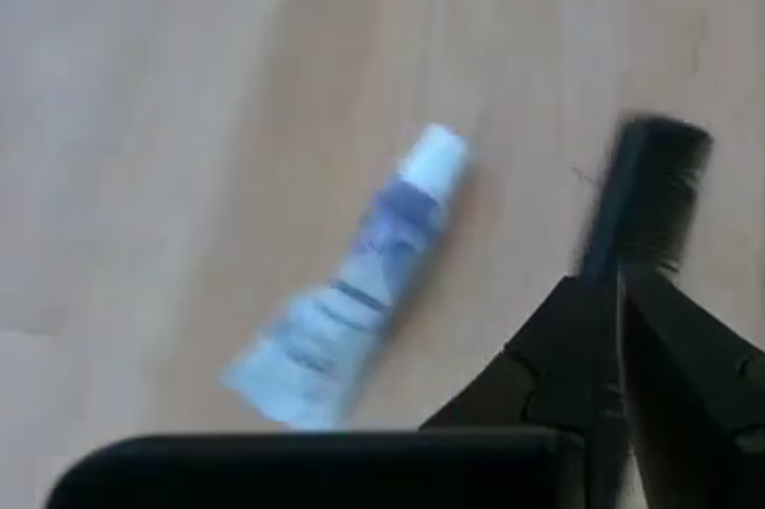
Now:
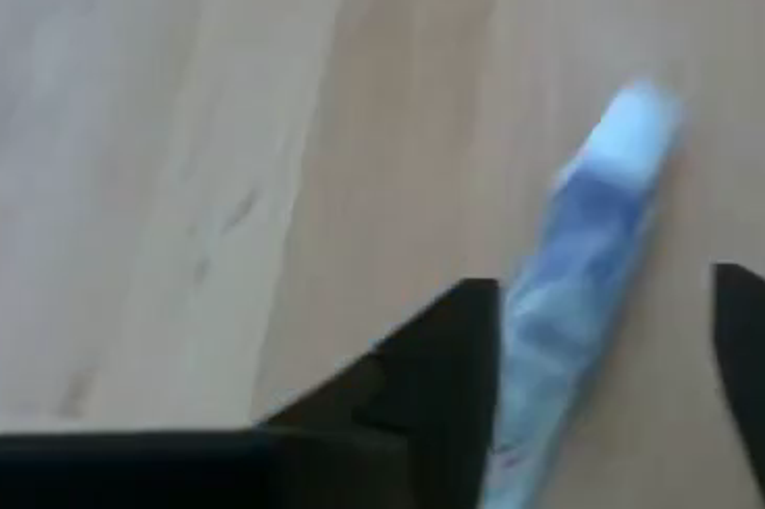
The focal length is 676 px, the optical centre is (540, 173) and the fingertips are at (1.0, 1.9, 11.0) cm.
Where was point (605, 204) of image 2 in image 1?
[403, 207]
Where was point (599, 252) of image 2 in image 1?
[398, 237]
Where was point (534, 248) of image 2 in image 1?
[356, 231]
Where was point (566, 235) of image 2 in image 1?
[375, 225]
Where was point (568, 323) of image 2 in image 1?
[372, 284]
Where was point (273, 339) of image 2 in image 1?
[185, 287]
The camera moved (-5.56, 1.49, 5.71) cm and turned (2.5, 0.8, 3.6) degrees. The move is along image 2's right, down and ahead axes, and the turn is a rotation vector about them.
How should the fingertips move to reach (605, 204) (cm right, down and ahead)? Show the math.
Match in image 1: (403, 207)
Lens distortion: small
Without the rotation = (403, 207) rotated by (-2.5, -0.8, -3.6) degrees = (396, 246)
Shift in x = 396 - 605 = -209 px
Pixels from centre = 396 - 540 = -144 px
Depth = (focal length * move right - pixels from centre * move ahead) / shift = (676 * (-5.56) - (-144) * 5.71) / (-209) = (-3758.56 - (-822.24)) / (-209) = -2936.32 / (-209) = 14.0 cm
Right of the camera = (x - centre x) * depth / focal length = (605 - 540) * 14.0 / 676 = 1.3 cm
Down from the camera = (y - centre y) * depth / focal length = (204 - 173) * 14.0 / 676 = 0.6 cm
From the fingertips = (right, down, depth) - fingertips = (1.3, 0.6, 14.0) - (1.0, 1.9, 11.0) = (0.3, -1.3, 3.0) cm
Would the fingertips close on that exact spot? no
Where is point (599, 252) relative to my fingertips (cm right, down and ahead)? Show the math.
Match in image 1: (398, 237)
Lens distortion: small
Without the rotation = (398, 237) rotated by (-2.5, -0.8, -3.6) degrees = (393, 276)
Shift in x = 393 - 599 = -206 px
Pixels from centre = 393 - 540 = -147 px
Depth = (focal length * move right - pixels from centre * move ahead) / shift = (676 * (-5.56) - (-147) * 5.71) / (-206) = (-3758.56 - (-839.37)) / (-206) = -2919.19 / (-206) = 14.2 cm
Right of the camera = (x - centre x) * depth / focal length = (599 - 540) * 14.2 / 676 = 1.2 cm
Down from the camera = (y - centre y) * depth / focal length = (252 - 173) * 14.2 / 676 = 1.7 cm
From the fingertips = (right, down, depth) - fingertips = (1.2, 1.7, 14.2) - (1.0, 1.9, 11.0) = (0.2, -0.2, 3.2) cm
Would the fingertips close on that exact spot? no
